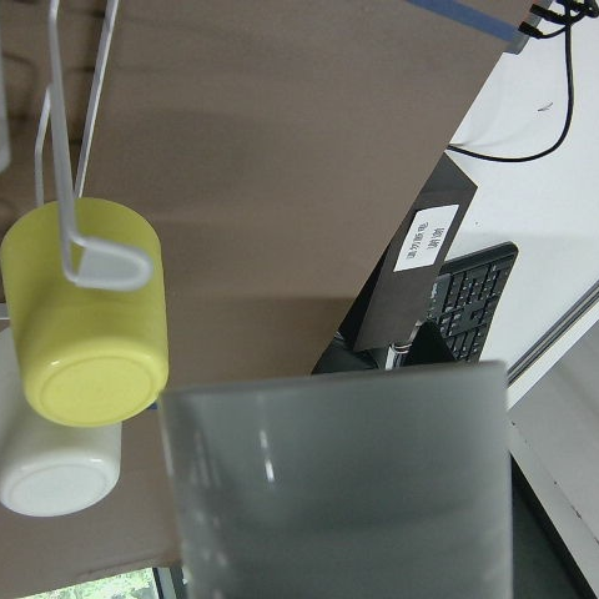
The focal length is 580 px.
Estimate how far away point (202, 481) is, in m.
0.13
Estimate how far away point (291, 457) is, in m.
0.12
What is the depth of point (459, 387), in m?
0.13
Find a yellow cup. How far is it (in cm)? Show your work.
Location: (91, 346)
Edges: (12, 322), (164, 302)
Size in pixels = √((164 - 12)² + (322 - 302)²) = 153 px
Physical size ≈ 6.2 cm
Depth = focal length × physical size / size in pixels = 580 × 6.2 / 153 = 23.5 cm
